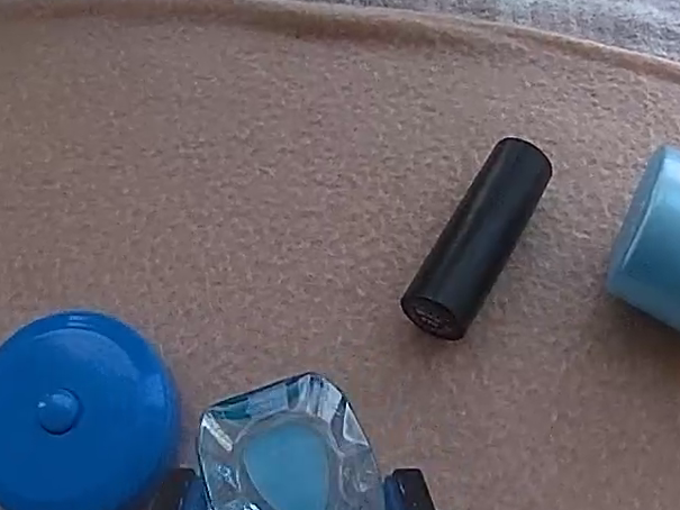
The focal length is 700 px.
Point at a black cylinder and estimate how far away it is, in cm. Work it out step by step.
Position in the image: (478, 242)
Edges: (449, 220), (509, 256)
Size in the image = √((509 - 449)² + (256 - 220)²) = 70 px
Actual size ≈ 1.6 cm
Distance from the camera = focal length × actual size / size in the image = 700 × 1.6 / 70 = 16.0 cm
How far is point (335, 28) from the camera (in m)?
0.203
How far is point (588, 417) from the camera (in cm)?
14.7
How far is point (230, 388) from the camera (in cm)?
15.8
